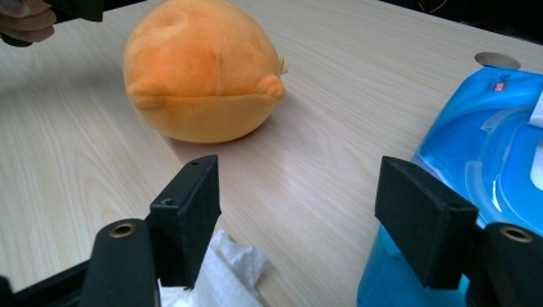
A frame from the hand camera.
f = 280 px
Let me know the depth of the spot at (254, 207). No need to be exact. 8 inches
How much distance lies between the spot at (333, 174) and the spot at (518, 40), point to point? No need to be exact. 15 inches
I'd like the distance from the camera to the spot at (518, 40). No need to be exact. 15 inches
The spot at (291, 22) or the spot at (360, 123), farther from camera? The spot at (291, 22)
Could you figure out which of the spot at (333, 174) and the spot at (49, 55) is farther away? The spot at (49, 55)
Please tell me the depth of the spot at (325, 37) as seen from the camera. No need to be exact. 16 inches
